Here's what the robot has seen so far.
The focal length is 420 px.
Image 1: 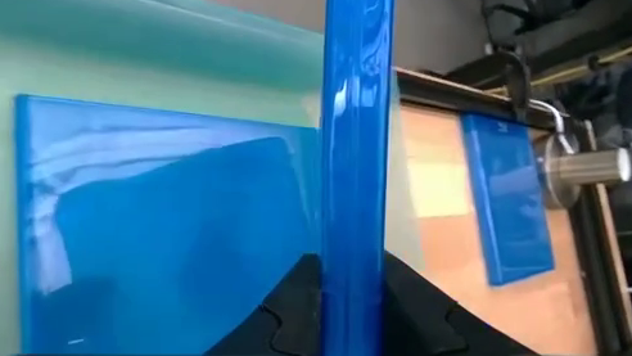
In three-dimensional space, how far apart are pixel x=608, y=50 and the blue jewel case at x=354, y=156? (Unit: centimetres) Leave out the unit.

225.2

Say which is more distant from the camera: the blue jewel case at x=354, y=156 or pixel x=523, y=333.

pixel x=523, y=333

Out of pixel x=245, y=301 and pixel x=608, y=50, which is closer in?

pixel x=245, y=301

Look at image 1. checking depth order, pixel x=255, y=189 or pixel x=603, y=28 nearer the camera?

pixel x=255, y=189

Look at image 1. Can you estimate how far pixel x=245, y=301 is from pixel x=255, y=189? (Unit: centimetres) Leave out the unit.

6.7

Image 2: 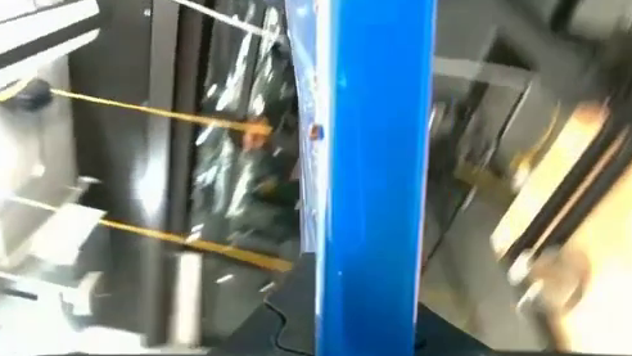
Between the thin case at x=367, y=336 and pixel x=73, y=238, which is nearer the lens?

thin case at x=367, y=336

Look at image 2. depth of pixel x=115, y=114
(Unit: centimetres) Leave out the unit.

384.9

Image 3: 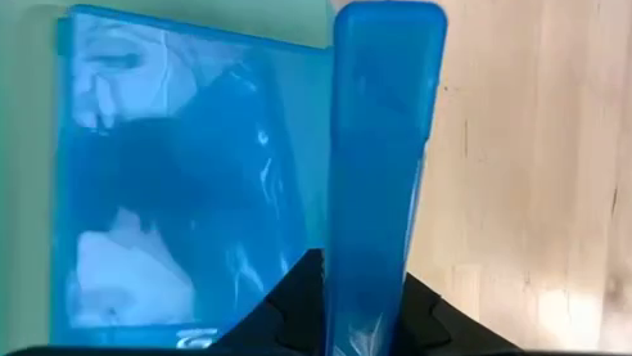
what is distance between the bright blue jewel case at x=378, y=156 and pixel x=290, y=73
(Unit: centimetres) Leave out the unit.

18.5

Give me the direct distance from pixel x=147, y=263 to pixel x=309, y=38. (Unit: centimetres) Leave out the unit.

16.4

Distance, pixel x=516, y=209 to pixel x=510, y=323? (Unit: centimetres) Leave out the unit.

9.5

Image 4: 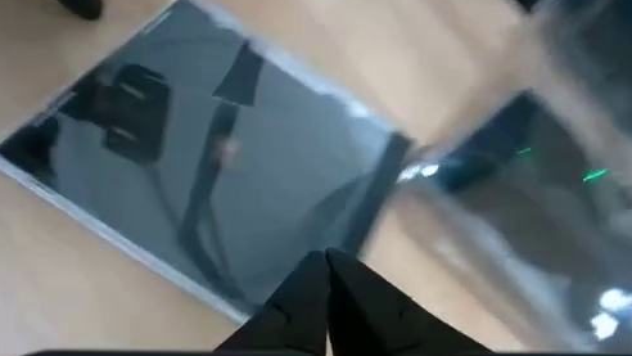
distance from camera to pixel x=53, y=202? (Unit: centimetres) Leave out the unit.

15.3

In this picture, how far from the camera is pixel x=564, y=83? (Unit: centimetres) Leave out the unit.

32.8

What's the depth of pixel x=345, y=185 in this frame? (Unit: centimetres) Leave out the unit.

20.9

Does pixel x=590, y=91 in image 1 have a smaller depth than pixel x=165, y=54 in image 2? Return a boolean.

True

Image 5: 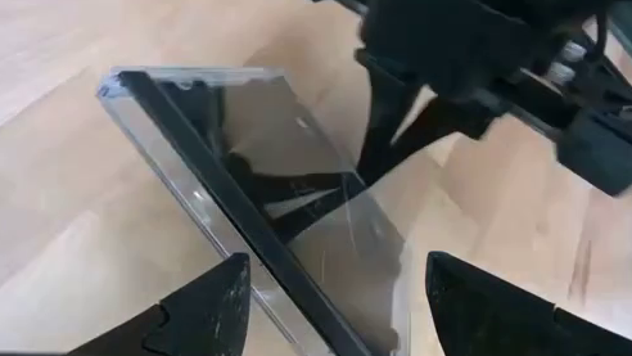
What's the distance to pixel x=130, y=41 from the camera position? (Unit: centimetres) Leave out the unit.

20.8

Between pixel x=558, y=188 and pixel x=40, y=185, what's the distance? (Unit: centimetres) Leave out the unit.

38.2

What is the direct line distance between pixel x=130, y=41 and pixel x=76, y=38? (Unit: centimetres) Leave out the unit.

2.5

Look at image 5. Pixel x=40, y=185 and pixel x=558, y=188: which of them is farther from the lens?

pixel x=558, y=188

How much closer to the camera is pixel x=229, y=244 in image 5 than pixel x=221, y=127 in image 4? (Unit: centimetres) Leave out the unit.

8.0

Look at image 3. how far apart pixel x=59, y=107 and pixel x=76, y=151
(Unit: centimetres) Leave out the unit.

2.5

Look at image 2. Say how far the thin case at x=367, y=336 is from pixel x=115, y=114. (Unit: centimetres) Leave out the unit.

428.7

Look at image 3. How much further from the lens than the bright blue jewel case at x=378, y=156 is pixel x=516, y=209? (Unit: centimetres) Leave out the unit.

27.2

